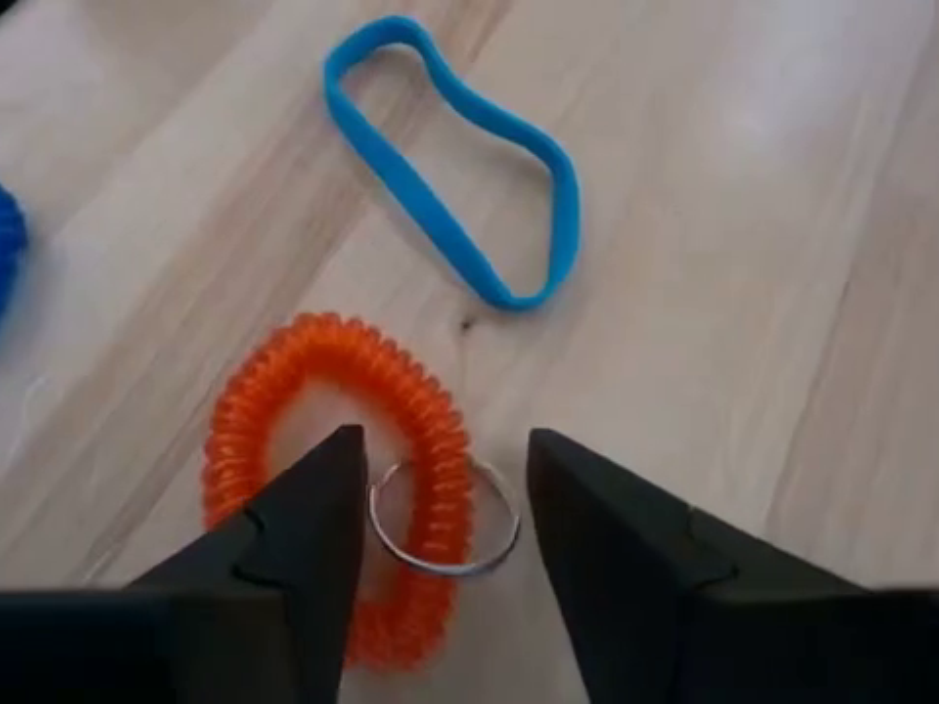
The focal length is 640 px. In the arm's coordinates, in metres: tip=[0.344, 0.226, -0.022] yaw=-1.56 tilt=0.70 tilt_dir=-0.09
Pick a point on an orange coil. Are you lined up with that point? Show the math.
Orange coil: pixel (443, 501)
Spot straight below the gripper: (457, 457)
Offset right in the picture ~ -0.004 m
Offset up in the picture ~ -0.009 m
Picture right, in the arm's axes = (cos(yaw), sin(yaw)) = (cos(-1.56), sin(-1.56)) = (0.011, -1.000)
Picture up, in the arm's axes = (-sin(yaw), cos(yaw)) = (1.000, 0.011)
Move = offset right * picture right + offset up * picture up = -0.004 * (0.011, -1.000) + (-0.009) * (1.000, 0.011) = (-0.009, 0.004) m
Goal = tip + move = (0.344, 0.226) + (-0.009, 0.004) = (0.335, 0.230) m
Length of the move = sqrt((-0.009)**2 + 0.004**2) = 0.010 m
Lined up (within 0.02 m)? 0.010 < 0.02, so yes
